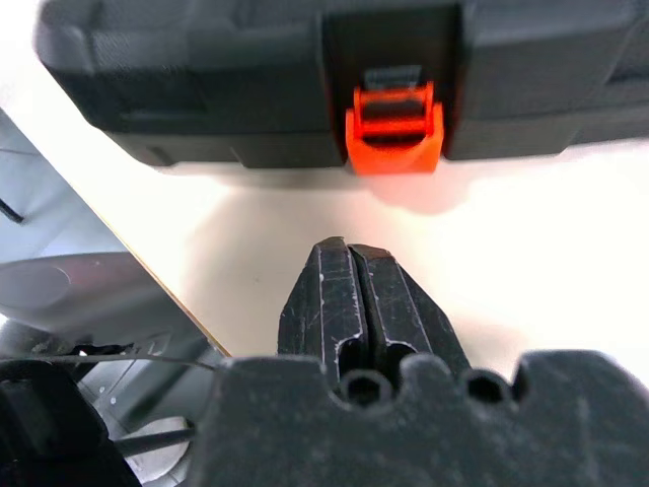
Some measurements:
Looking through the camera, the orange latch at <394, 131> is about 12 cm away.
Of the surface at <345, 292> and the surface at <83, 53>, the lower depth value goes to the surface at <345, 292>.
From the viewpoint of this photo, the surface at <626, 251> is 12 cm away.
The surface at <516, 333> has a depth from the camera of 12 cm.
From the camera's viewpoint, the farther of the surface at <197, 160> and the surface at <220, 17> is the surface at <197, 160>.
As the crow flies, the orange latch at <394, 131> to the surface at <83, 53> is 10 cm.
